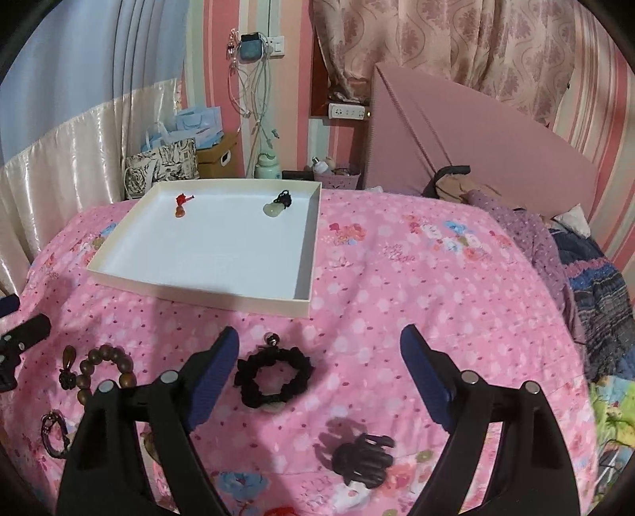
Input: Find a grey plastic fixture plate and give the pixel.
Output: Not in frame.
Input: From the camera, how far is the spot at pixel (475, 437)? Give it in meters. Just the number.
Output: 0.043
Input: Find the pink headboard. Give the pixel, then the depth in meters.
Output: (476, 154), 0.859 meters
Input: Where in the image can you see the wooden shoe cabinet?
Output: Not in this picture.
Input: Say which is more distant from the camera: the spot at pixel (362, 404) or the spot at pixel (152, 164).
Output: spot at pixel (152, 164)
